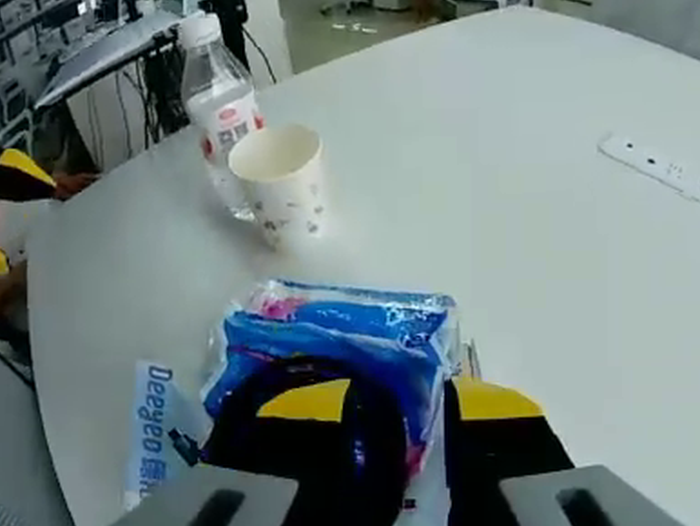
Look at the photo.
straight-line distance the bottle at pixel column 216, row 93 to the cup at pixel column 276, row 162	0.07m
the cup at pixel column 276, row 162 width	0.05m
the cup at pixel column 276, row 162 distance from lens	0.28m
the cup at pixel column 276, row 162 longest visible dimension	0.09m
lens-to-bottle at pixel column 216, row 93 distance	0.25m
